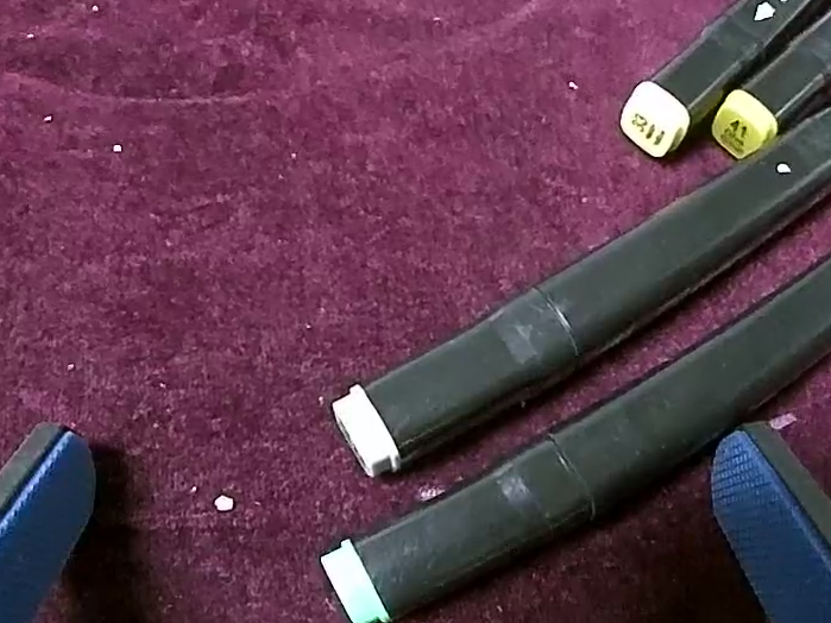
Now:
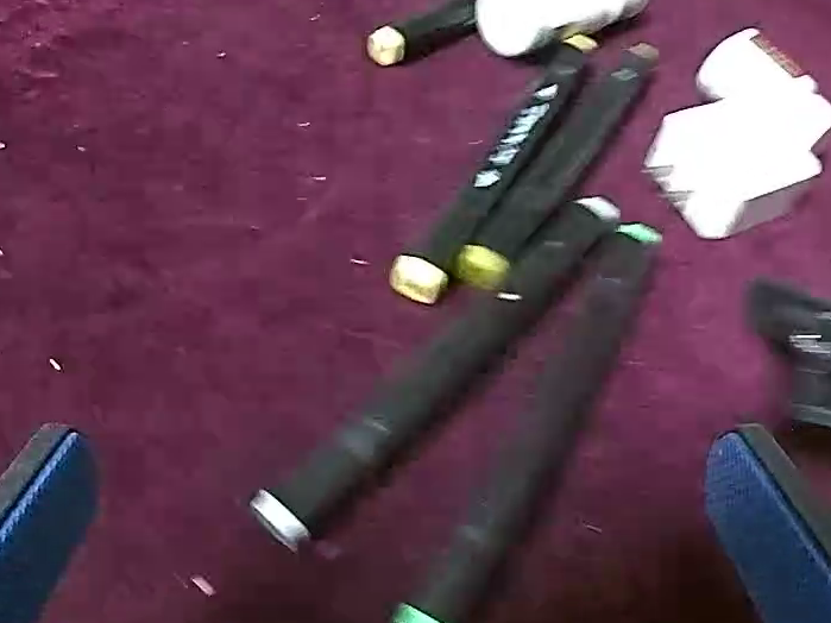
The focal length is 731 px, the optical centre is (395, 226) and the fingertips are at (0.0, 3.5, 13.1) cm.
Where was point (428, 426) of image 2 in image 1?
[635, 334]
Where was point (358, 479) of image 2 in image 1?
[511, 394]
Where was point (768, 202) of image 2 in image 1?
out of view
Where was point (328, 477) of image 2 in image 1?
[464, 382]
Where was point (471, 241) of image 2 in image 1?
[735, 85]
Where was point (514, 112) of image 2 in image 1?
out of view
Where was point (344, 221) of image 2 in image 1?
[558, 33]
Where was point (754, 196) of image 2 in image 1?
out of view
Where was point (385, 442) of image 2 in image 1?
[564, 347]
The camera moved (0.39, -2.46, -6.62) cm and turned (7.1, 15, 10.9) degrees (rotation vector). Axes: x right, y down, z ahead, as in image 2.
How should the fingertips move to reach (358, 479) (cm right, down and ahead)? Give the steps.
Same point in image 1: (511, 394)
Lens distortion: small
Without the rotation = (511, 394) rotated by (-7.1, -15, -10.9) degrees = (359, 482)
Parallax in y = 482 - 479 = 3 px, too small to triangulate
Depth ≈ 16.9 cm
Right of the camera ≈ -0.9 cm
Down from the camera ≈ 6.1 cm
Offset = (right, down, depth) - fingertips = (-0.9, 6.1, 16.9) - (0.0, 3.5, 13.1) = (-0.9, 2.6, 3.8) cm
If I closed now, would that point be between the fingertips? no
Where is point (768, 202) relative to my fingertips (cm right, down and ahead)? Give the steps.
Same point in image 1: out of view, so can't triangulate
Depth ≈ 24.1 cm
Right of the camera ≈ 13.6 cm
Down from the camera ≈ -0.9 cm
Offset = (right, down, depth) - fingertips = (13.6, -0.9, 24.1) - (0.0, 3.5, 13.1) = (13.6, -4.4, 11.0) cm
If I closed now, would that point be between the fingertips? no
